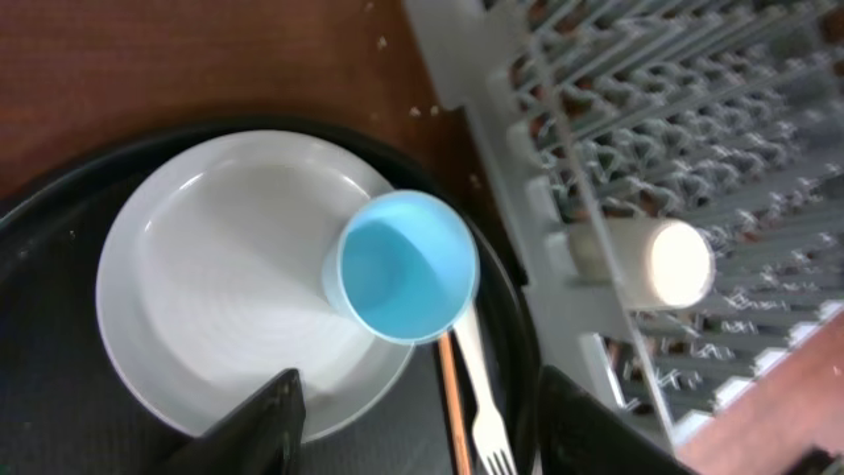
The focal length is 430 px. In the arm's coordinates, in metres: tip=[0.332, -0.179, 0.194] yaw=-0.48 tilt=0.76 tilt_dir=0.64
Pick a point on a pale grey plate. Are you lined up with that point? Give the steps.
Pale grey plate: pixel (199, 290)
Where the gripper would land, going straight down: (302, 350)
Offset right in the picture ~ -0.062 m
Offset up in the picture ~ 0.035 m
Picture right, in the arm's axes = (cos(yaw), sin(yaw)) = (cos(-0.48), sin(-0.48)) = (0.887, -0.462)
Picture up, in the arm's axes = (-sin(yaw), cos(yaw)) = (0.462, 0.887)
Move = offset right * picture right + offset up * picture up = -0.062 * (0.887, -0.462) + 0.035 * (0.462, 0.887) = (-0.039, 0.060) m
Goal = tip + move = (0.332, -0.179) + (-0.039, 0.060) = (0.293, -0.119) m
Distance to move = sqrt((-0.039)**2 + 0.060**2) = 0.072 m
Lined up (within 0.02 m)? 0.072 >= 0.02, so no
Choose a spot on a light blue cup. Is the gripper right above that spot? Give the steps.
Light blue cup: pixel (402, 265)
Where the gripper would land, going straight down: (302, 350)
Offset right in the picture ~ 0.061 m
Offset up in the picture ~ 0.056 m
Picture right, in the arm's axes = (cos(yaw), sin(yaw)) = (cos(-0.48), sin(-0.48)) = (0.887, -0.462)
Picture up, in the arm's axes = (-sin(yaw), cos(yaw)) = (0.462, 0.887)
Move = offset right * picture right + offset up * picture up = 0.061 * (0.887, -0.462) + 0.056 * (0.462, 0.887) = (0.080, 0.021) m
Goal = tip + move = (0.332, -0.179) + (0.080, 0.021) = (0.412, -0.158) m
Distance to move = sqrt(0.080**2 + 0.021**2) = 0.083 m
Lined up (within 0.02 m)? 0.083 >= 0.02, so no
